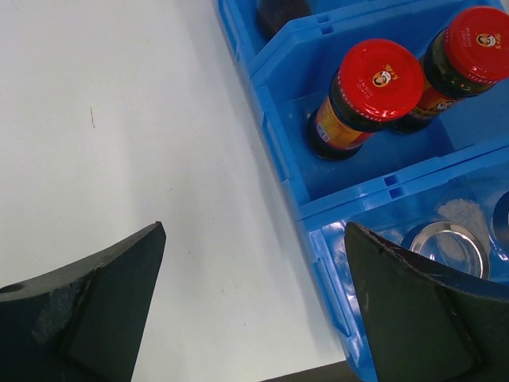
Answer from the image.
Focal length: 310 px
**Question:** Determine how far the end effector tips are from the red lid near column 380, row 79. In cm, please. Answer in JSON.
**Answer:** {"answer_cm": 16.7}

